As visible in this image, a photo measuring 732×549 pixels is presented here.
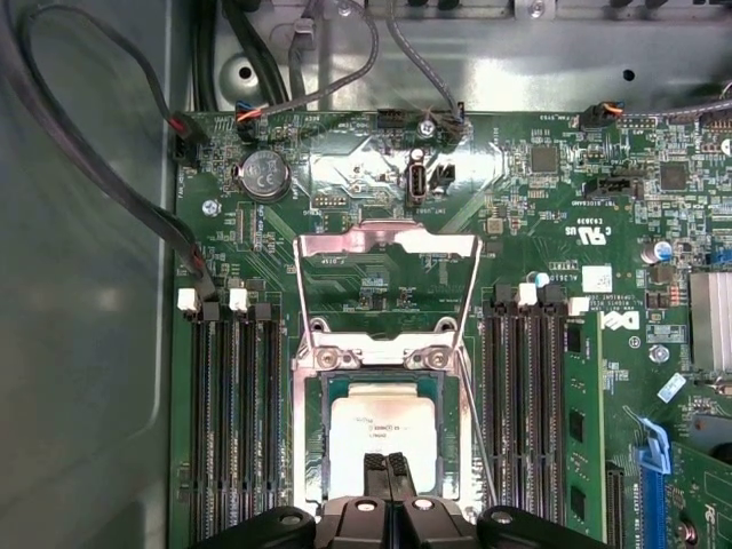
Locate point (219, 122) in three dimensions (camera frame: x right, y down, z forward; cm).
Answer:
(-6.6, -7.0, 20.1)

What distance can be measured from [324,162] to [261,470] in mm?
135

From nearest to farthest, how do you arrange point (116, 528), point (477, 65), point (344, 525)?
1. point (344, 525)
2. point (116, 528)
3. point (477, 65)

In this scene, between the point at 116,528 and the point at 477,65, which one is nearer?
the point at 116,528

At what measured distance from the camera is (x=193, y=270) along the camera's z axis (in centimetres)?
16.8

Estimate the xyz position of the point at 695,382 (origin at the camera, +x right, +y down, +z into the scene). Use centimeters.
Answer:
(14.3, 4.5, 19.5)

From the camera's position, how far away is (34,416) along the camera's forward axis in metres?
0.118

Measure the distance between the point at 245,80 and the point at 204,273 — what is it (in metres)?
0.103

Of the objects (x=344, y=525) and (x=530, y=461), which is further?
(x=530, y=461)

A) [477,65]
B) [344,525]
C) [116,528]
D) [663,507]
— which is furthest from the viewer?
[477,65]

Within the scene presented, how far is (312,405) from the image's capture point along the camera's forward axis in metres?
0.192

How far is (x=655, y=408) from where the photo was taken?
0.636 ft

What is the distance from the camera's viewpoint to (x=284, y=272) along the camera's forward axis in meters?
0.197

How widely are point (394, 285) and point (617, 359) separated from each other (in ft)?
0.336

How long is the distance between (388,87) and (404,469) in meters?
0.168

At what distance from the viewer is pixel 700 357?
0.623ft

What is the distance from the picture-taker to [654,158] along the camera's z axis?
0.659ft

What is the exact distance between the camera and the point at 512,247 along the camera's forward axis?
198mm

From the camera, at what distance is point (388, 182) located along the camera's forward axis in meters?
0.200

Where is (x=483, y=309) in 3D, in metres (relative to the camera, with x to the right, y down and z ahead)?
(0.050, 0.013, 0.194)

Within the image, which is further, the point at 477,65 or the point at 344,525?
the point at 477,65

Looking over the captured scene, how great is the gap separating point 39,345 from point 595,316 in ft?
0.586

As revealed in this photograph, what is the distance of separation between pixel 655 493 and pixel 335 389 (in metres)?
0.138
